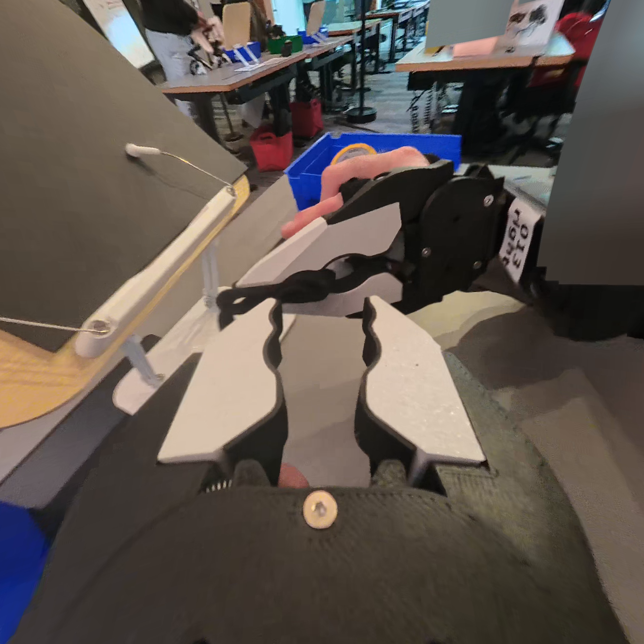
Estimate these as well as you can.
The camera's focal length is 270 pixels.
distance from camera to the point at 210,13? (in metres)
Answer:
Roughly 3.327 m.
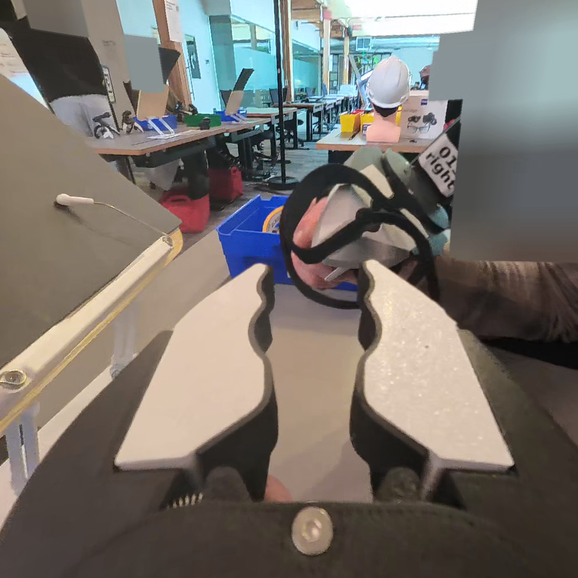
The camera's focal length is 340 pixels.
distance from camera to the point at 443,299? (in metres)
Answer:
Roughly 0.352 m.
